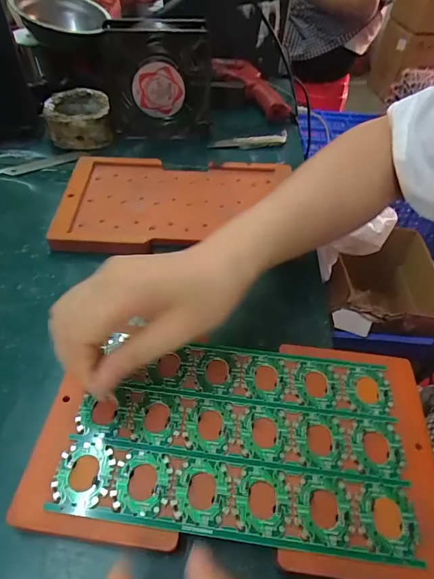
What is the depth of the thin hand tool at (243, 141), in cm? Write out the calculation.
Opposite edges: (208, 148), (287, 136)
True size across the view ≈ 10.4 cm
Apparent size = √((287 − 208)² + (148 − 136)²) = 80 px
Focal length ≈ 390 px
Distance from the camera = focal length × true size ÷ apparent size = 390 × 10.4 ÷ 80 = 50.7 cm
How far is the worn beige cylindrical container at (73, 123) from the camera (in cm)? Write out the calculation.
Opposite edges: (42, 116), (110, 116)
True size across the view ≈ 8.5 cm
Apparent size = 110 − 42 = 68 px
Distance from the camera = focal length × true size ÷ apparent size = 390 × 8.5 ÷ 68 = 48.8 cm
